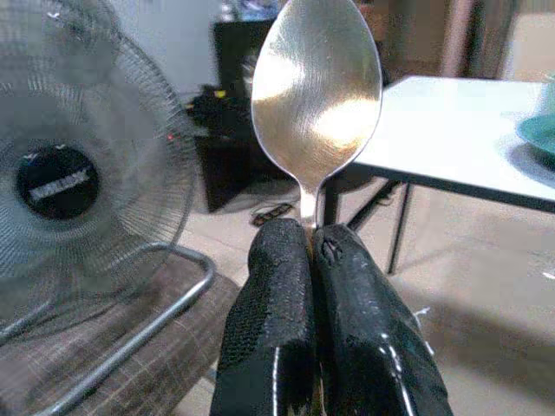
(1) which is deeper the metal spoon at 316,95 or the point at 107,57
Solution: The point at 107,57
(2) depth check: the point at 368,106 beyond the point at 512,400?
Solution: No
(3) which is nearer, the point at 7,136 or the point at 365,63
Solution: The point at 365,63
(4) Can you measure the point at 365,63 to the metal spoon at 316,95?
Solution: 18 mm
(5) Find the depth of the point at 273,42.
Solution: 119 mm
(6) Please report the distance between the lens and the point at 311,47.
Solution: 117 mm
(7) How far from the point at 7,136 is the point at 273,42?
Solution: 411 mm
